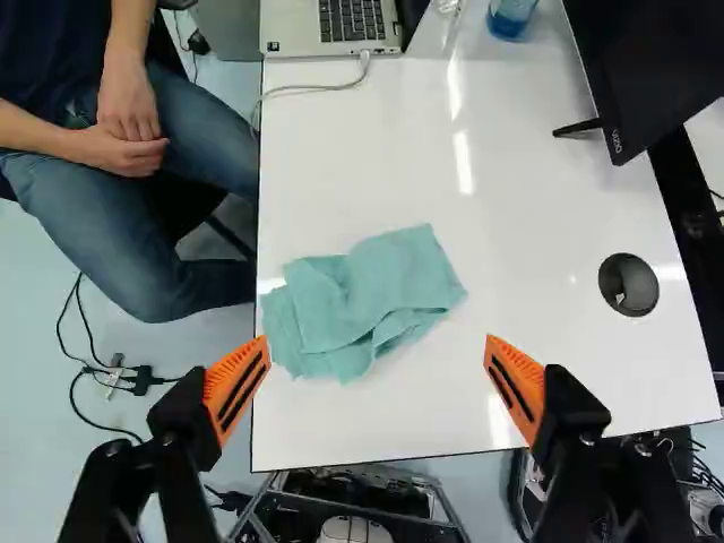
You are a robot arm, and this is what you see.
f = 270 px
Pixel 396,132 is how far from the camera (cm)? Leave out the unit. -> 40.4
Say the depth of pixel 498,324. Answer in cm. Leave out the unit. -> 34.8
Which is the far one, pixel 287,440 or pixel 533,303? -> pixel 533,303
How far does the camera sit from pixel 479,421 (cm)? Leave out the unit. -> 32.1
